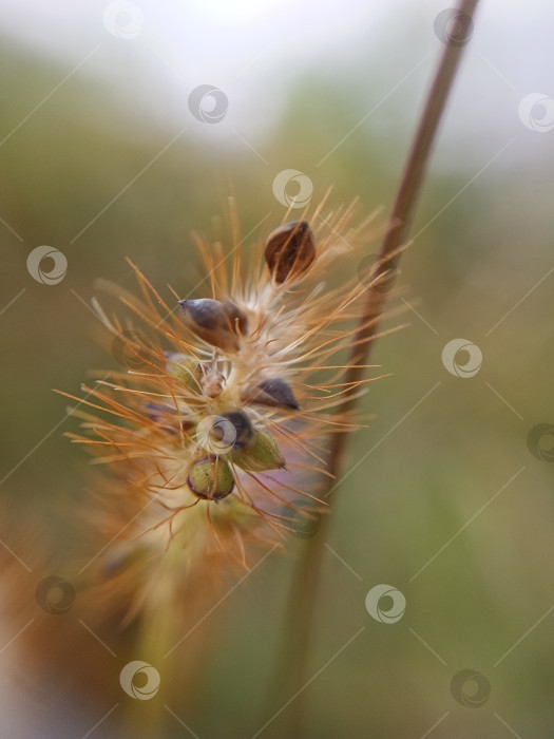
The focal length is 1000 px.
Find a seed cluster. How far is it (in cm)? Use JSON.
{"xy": [207, 377], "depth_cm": 4.6}
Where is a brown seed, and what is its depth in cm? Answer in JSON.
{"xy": [215, 322], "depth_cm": 4.4}
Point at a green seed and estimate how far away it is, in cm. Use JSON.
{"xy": [259, 454], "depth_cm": 4.4}
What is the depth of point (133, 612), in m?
0.05
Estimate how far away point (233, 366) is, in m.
0.05
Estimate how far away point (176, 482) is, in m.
0.05
